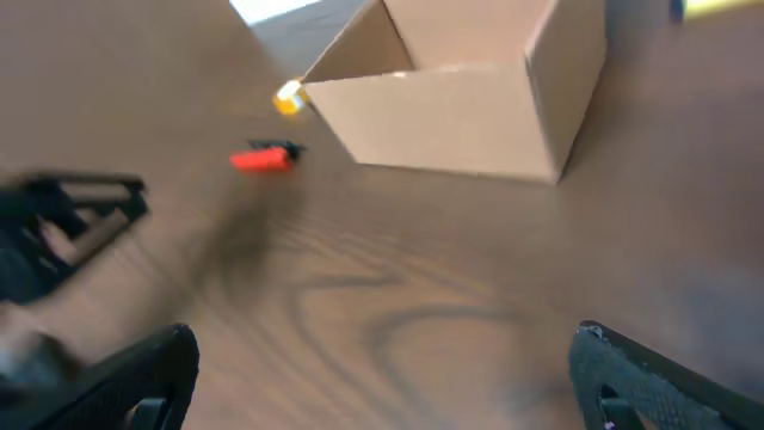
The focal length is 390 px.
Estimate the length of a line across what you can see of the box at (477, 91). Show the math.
Actual size ~ 21.7 cm
Endpoints: (307, 91), (592, 91)
Size in pixels = 592 - 307 = 285 px
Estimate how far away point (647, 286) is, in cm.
20.0
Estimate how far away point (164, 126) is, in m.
0.802
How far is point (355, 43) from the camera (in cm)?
35.8
